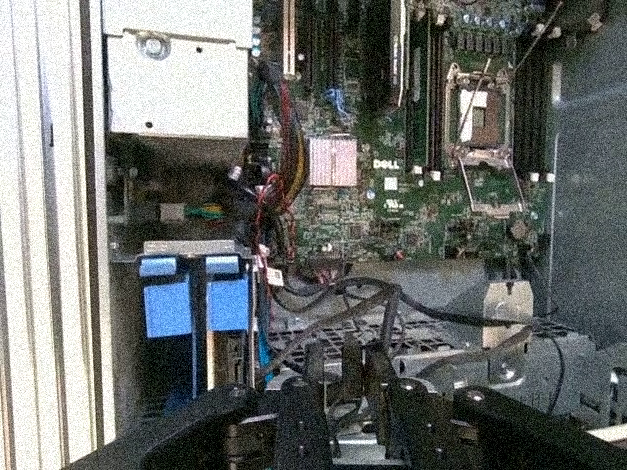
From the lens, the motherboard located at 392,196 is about 37.0 cm away.
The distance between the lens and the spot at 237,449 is 10.6 cm.
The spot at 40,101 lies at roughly 30.2 cm from the camera.
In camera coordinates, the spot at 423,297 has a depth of 39.9 cm.
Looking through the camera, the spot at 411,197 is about 37.6 cm away.
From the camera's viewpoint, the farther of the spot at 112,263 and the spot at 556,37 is the spot at 556,37.
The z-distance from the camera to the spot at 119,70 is 17.2 cm.
